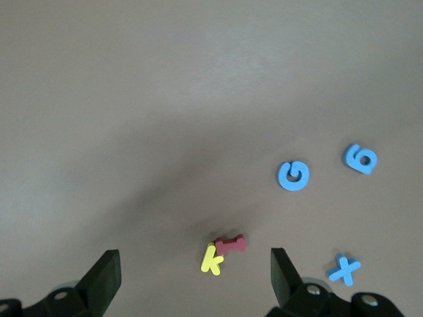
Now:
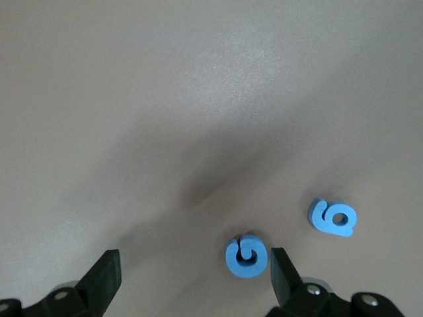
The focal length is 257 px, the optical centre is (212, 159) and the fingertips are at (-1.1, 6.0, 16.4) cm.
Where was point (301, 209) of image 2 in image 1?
[338, 149]
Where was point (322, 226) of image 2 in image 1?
[352, 162]
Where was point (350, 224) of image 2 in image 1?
[372, 166]
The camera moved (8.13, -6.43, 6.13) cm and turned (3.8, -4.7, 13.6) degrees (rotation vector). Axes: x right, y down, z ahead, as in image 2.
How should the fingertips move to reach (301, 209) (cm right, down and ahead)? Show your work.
Same point in image 1: (338, 149)
Lens distortion: small
With the camera's turn undone = (338, 149) rotated by (-3.8, 4.7, -13.6) degrees = (360, 133)
Shift in y = 133 - 209 = -76 px
Pixels from centre = 133 - 159 = -26 px
Depth = (focal length · move down - pixels from centre · move ahead) / shift = (257 · (-6.43) - (-26) · 6.13) / (-76) = (-1652.51 - (-159.38)) / (-76) = -1493.13 / (-76) = 19.6 cm
Right of the camera = (x - centre x) · depth / focal length = (301 - 212) · 19.6 / 257 = 6.8 cm
Down from the camera = (y - centre y) · depth / focal length = (209 - 159) · 19.6 / 257 = 3.8 cm
Offset = (right, down, depth) - fingertips = (6.8, 3.8, 19.6) - (-1.1, 6.0, 16.4) = (7.9, -2.2, 3.2) cm
Would closing now pinch that exact spot? no
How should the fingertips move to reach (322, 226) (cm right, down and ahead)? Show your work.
Same point in image 1: (352, 162)
Lens distortion: small
With the camera's turn undone = (352, 162) rotated by (-3.8, 4.7, -13.6) degrees = (379, 142)
Shift in y = 142 - 226 = -84 px
Pixels from centre = 142 - 159 = -17 px
Depth = (focal length · move down - pixels from centre · move ahead) / shift = (257 · (-6.43) - (-17) · 6.13) / (-84) = (-1652.51 - (-104.21)) / (-84) = -1548.3 / (-84) = 18.4 cm
Right of the camera = (x - centre x) · depth / focal length = (322 - 212) · 18.4 / 257 = 7.9 cm
Down from the camera = (y - centre y) · depth / focal length = (226 - 159) · 18.4 / 257 = 4.8 cm
Offset = (right, down, depth) - fingertips = (7.9, 4.8, 18.4) - (-1.1, 6.0, 16.4) = (9.0, -1.2, 2.0) cm
Would closing now pinch that exact spot? no
